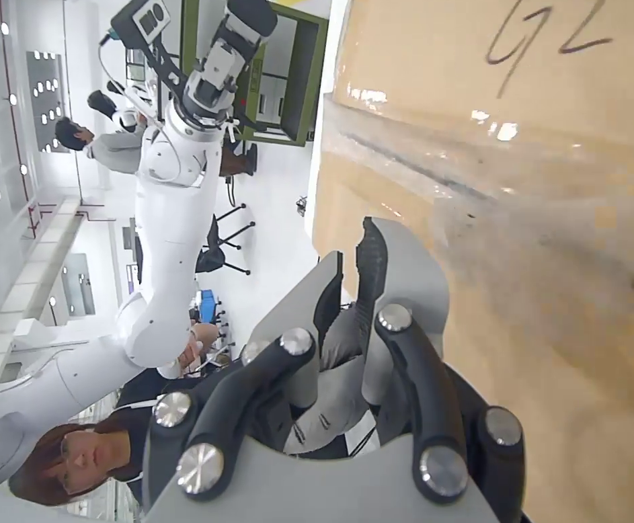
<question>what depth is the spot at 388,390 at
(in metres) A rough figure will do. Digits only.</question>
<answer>0.08</answer>
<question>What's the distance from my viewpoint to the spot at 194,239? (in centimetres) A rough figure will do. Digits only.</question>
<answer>51</answer>
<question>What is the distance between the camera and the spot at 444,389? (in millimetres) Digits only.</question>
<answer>65</answer>
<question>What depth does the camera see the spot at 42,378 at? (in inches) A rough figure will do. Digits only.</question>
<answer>19</answer>
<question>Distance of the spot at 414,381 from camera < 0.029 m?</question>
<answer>No.</answer>
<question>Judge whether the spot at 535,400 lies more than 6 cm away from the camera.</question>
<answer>Yes.</answer>
